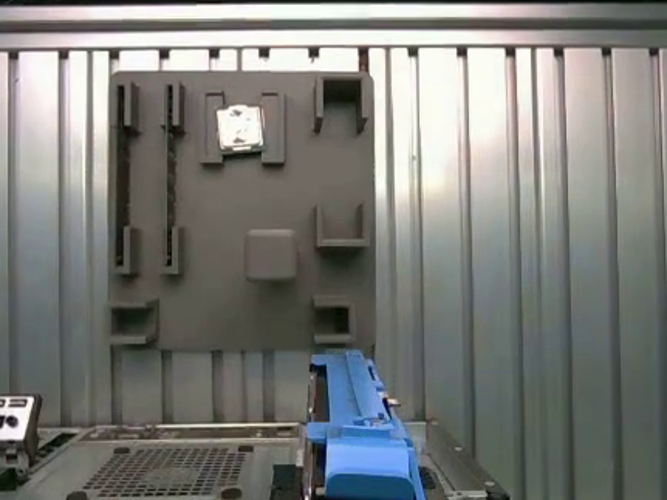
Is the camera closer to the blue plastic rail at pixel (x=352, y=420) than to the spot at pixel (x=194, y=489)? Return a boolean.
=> True
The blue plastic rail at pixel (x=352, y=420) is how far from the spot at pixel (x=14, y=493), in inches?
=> About 10.2 in, straight-line.
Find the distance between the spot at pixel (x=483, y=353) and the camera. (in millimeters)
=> The camera is 492 mm from the spot at pixel (x=483, y=353).
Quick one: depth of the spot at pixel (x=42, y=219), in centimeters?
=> The camera is 47.8 cm from the spot at pixel (x=42, y=219).
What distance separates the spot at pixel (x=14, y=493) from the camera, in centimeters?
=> Its depth is about 32.5 cm.
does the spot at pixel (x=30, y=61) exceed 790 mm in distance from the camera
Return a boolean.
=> False
